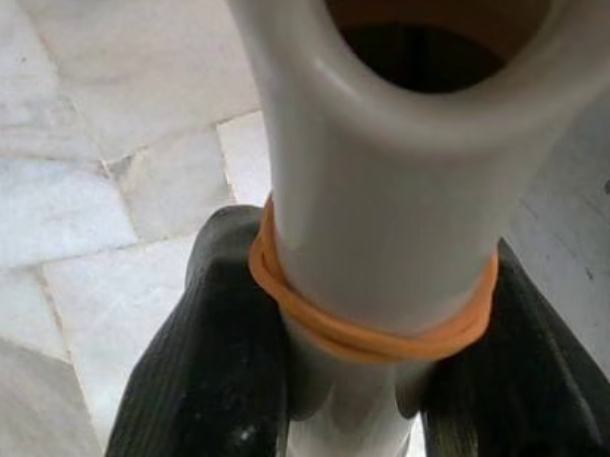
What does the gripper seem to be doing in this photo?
Holding a pale, hollow-ended object
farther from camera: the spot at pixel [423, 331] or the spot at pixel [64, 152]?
spot at pixel [64, 152]
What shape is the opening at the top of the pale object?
Round or oval
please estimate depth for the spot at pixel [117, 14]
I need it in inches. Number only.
24.7
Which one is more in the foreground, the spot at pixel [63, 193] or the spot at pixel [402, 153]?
spot at pixel [402, 153]
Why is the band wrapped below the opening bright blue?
The band isn't blue; it's orange.
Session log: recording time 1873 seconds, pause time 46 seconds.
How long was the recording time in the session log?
The recording time was 1873 seconds.
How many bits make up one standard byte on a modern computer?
Eight bits
